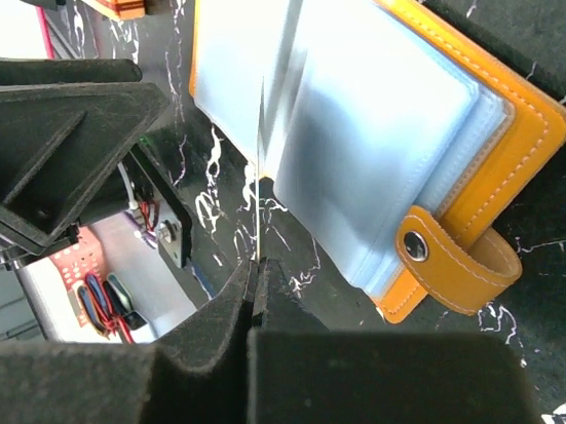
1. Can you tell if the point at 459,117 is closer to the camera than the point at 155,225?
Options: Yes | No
Yes
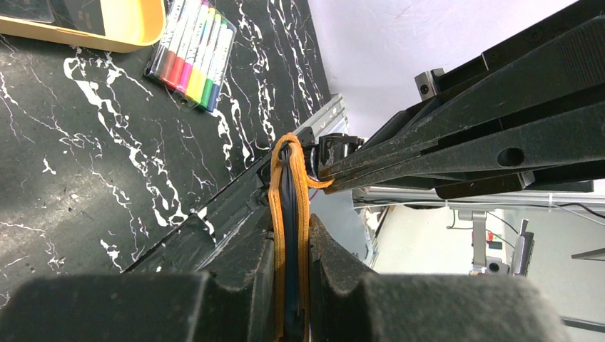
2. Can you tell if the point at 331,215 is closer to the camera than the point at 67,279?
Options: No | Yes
No
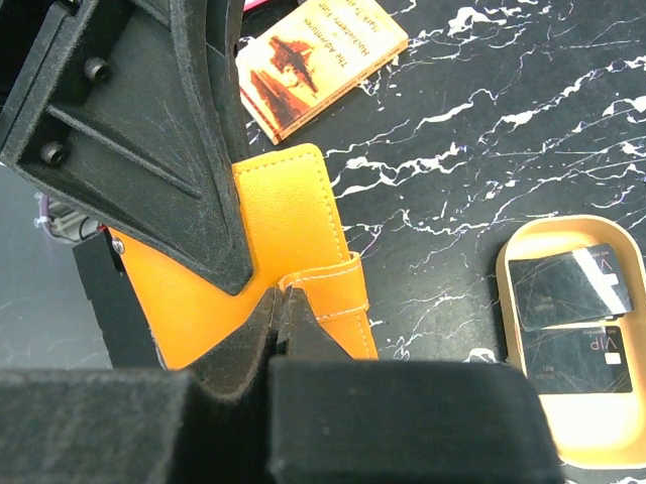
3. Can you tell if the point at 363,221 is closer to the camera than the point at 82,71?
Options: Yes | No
No
